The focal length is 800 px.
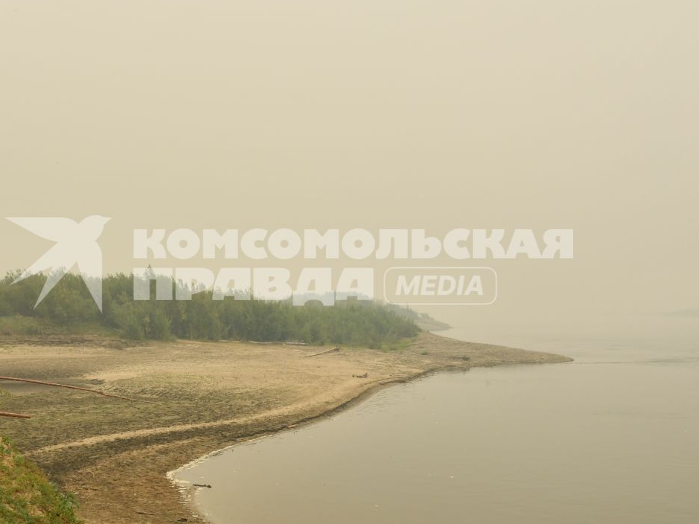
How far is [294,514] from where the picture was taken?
1774 centimetres

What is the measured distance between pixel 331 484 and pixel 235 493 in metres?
3.16

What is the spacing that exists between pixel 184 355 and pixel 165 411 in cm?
2066

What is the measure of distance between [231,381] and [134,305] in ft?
80.8

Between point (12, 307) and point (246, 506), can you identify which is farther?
point (12, 307)

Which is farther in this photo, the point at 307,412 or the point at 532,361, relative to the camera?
the point at 532,361

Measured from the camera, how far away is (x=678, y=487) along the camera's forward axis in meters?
23.6

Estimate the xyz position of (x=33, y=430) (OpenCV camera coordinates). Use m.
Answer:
(-8.98, 4.81, 21.92)

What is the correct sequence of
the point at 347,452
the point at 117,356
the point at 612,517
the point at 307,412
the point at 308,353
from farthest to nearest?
the point at 308,353 > the point at 117,356 > the point at 307,412 > the point at 347,452 > the point at 612,517

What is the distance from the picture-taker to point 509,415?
121 feet

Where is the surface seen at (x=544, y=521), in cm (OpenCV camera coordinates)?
(455, 613, 1912)

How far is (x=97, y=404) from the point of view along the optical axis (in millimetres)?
27502

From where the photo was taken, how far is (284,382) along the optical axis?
38.8m

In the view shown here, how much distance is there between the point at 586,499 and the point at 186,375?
21.4 metres

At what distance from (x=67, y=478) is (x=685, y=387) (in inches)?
1792

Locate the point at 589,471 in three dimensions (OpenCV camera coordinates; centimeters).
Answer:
(738, 654, 2535)

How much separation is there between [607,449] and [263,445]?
12.6 m

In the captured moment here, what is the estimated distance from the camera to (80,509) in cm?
1481

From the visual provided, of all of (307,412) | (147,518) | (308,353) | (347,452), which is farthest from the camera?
(308,353)

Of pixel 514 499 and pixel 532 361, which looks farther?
pixel 532 361

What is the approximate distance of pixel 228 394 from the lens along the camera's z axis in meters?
33.3

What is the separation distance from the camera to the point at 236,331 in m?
63.6

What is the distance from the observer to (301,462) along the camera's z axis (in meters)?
23.3
